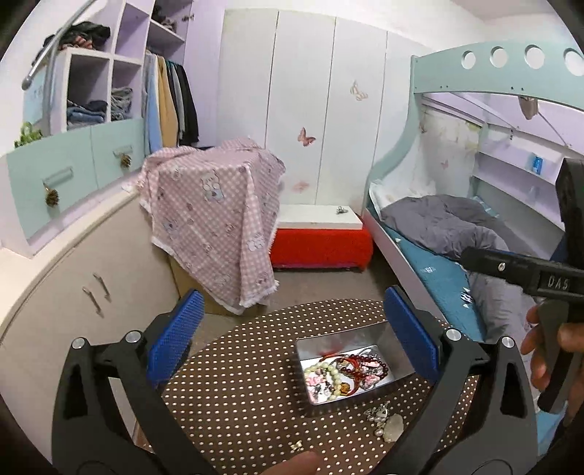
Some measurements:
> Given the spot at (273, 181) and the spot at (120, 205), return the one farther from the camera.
spot at (273, 181)
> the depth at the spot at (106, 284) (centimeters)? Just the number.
52.3
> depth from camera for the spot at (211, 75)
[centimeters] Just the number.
113.1
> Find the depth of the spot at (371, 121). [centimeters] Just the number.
140.5
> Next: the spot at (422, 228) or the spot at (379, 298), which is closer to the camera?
spot at (422, 228)
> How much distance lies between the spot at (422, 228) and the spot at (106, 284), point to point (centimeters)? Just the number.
150.2
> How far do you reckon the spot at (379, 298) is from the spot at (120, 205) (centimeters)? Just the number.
147.4
